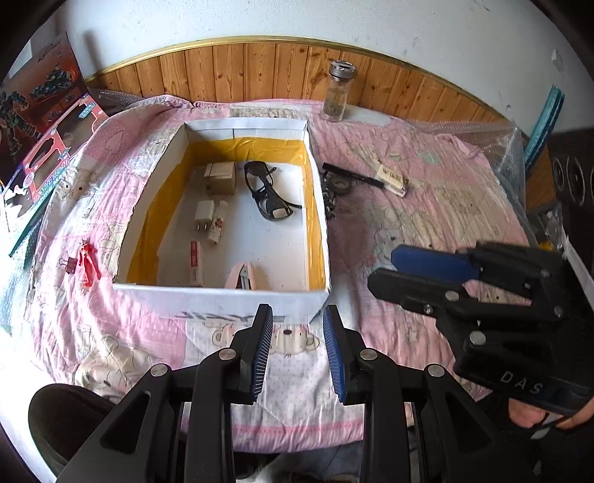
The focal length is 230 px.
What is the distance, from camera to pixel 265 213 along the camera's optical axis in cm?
36.7

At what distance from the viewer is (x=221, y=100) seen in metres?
0.59

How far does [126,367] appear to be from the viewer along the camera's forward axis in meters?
0.21

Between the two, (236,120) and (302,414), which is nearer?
(302,414)

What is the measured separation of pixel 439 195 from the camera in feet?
1.56

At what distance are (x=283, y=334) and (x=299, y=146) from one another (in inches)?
12.73

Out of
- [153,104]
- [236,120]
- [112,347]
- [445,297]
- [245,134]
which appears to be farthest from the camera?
[153,104]

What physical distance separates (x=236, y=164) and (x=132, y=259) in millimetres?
281

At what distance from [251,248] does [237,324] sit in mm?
120

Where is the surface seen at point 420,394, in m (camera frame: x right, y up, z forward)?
(0.044, -0.050, 0.061)

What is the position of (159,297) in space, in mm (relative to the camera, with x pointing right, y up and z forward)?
(-140, -47, 199)

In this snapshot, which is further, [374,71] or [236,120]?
[374,71]

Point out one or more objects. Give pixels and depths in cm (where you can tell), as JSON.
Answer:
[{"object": "glass jar", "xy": [338, 93]}, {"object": "white charger", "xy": [203, 221], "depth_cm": 34.8}, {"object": "pink stapler", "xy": [242, 277], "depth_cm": 30.5}, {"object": "white box", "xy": [223, 297], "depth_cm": 19.8}, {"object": "tan carton", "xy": [221, 178], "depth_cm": 36.5}, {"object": "red-and-white slim pack", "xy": [195, 261], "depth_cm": 28.9}]

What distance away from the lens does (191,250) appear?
29.6 centimetres

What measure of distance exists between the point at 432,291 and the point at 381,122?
0.71 metres

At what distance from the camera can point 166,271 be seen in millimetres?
311

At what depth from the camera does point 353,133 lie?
1.842ft

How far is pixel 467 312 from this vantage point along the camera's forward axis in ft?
0.24
